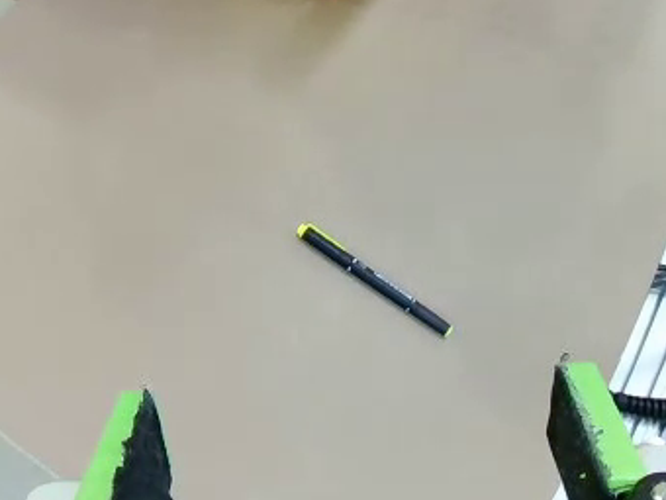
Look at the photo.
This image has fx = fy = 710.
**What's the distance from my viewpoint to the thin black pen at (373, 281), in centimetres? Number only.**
51.2

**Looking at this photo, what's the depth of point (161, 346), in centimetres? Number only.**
48.8

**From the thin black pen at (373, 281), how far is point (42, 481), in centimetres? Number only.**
104.1

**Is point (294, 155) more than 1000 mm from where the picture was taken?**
Nope.

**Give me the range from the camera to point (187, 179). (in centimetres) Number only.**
53.0

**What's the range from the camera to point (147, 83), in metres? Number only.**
0.554

